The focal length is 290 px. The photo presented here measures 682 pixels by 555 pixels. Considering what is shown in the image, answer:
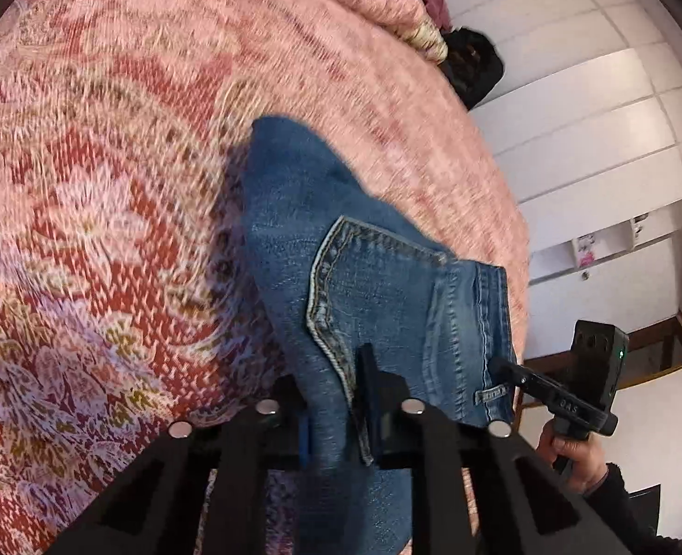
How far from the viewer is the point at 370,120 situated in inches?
12.28

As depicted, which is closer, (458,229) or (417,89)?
(458,229)

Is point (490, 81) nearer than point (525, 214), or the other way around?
point (490, 81)

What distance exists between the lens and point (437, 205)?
1.231 ft

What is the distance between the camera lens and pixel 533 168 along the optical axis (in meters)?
1.773

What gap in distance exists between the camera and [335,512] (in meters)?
0.082

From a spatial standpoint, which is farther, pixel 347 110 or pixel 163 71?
pixel 347 110

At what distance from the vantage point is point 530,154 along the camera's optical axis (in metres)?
1.743

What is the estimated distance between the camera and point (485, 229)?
558 mm

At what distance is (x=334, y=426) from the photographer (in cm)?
9.1

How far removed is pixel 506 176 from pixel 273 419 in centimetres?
247.1

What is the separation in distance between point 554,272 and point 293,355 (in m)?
3.082

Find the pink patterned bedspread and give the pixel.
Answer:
(104, 202)

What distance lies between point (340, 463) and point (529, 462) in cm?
6.5

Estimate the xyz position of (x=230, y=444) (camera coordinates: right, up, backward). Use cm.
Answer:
(-2.8, -4.3, -6.1)

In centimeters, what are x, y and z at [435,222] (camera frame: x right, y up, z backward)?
(12.0, 7.0, -34.7)

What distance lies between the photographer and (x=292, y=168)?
131 millimetres

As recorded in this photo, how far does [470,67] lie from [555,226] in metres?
1.403
